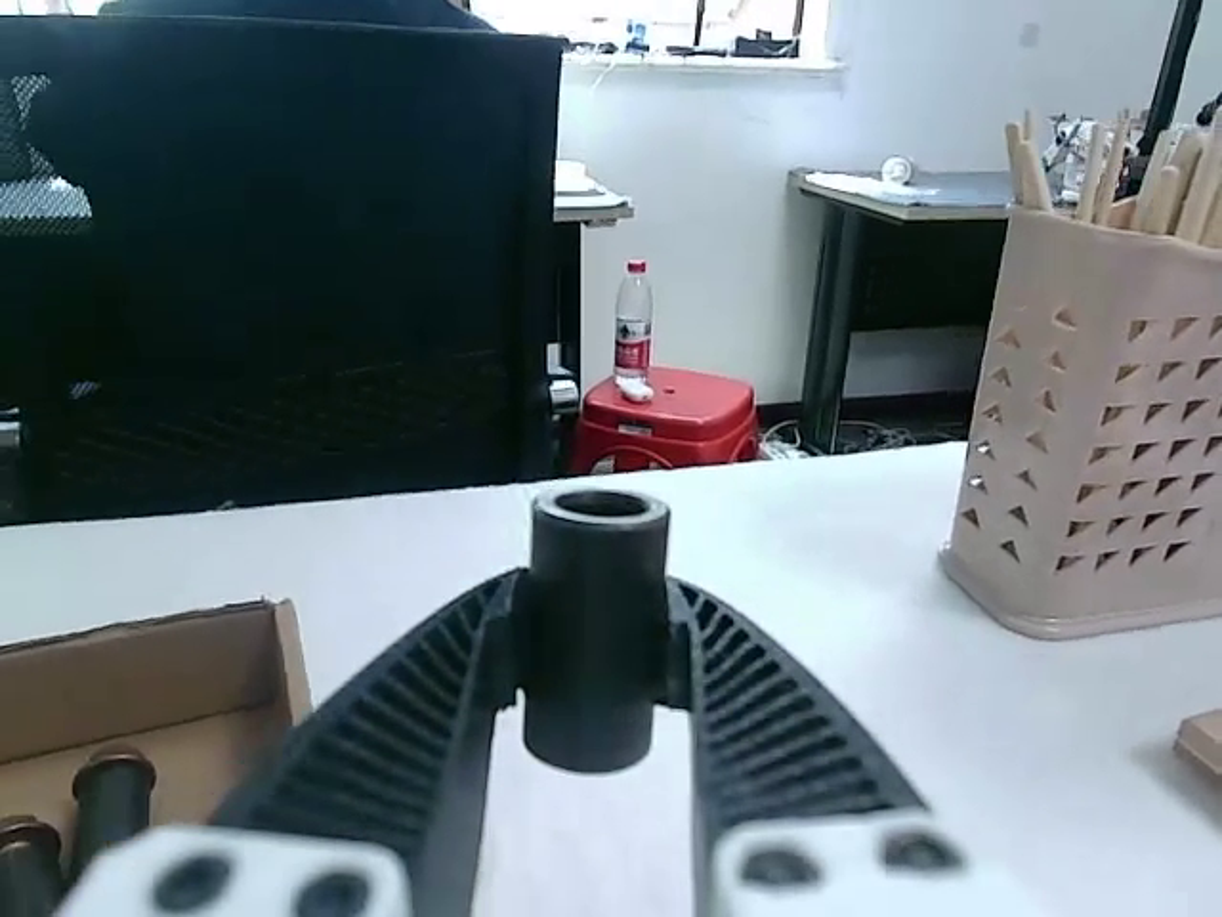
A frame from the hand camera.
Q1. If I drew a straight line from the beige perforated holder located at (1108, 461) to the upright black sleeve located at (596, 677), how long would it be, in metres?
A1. Roughly 0.250 metres in a straight line.

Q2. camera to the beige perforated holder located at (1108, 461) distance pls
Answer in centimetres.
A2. Looks like 30.0 centimetres.

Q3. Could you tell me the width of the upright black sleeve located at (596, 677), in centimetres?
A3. Looks like 2.0 centimetres.

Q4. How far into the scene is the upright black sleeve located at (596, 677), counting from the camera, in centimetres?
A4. Roughly 12.0 centimetres from the viewpoint.

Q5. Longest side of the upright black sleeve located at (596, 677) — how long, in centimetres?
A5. Around 4.0 centimetres long.

